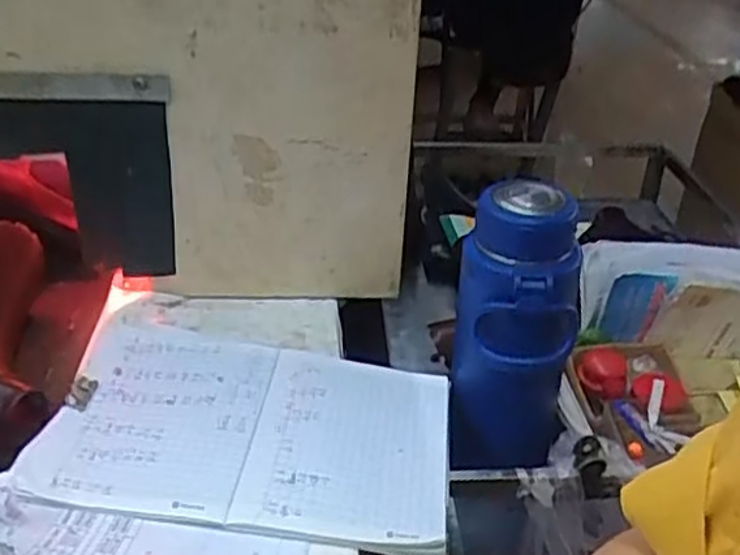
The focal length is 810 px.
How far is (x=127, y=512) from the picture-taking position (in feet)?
1.857

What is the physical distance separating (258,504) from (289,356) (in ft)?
0.598

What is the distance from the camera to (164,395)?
671 millimetres

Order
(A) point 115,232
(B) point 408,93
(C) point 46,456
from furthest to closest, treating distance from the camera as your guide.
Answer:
(A) point 115,232 → (B) point 408,93 → (C) point 46,456

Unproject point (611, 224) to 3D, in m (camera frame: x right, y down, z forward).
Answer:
(0.269, -0.059, 0.898)

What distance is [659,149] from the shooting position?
1256mm

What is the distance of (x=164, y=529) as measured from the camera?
556mm

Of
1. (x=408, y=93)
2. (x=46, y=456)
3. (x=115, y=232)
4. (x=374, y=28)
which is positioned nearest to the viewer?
(x=46, y=456)

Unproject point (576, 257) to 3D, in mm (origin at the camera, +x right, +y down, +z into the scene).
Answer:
(168, -16, 657)

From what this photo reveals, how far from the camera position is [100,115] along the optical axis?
0.724m

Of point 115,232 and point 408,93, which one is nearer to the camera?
point 408,93

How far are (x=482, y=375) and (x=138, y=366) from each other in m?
0.302

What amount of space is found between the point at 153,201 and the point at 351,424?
309 millimetres

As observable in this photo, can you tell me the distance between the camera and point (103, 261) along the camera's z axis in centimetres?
85.0

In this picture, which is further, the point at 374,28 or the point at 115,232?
the point at 115,232

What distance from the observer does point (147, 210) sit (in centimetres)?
80.2

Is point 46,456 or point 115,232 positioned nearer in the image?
point 46,456

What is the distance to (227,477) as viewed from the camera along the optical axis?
59.1 cm

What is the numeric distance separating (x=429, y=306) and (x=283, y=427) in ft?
1.427

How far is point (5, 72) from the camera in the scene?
678 millimetres

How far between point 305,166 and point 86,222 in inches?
9.35

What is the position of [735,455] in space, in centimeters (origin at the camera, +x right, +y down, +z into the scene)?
(16.1, 7.8, 35.6)

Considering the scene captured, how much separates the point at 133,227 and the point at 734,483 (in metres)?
0.630
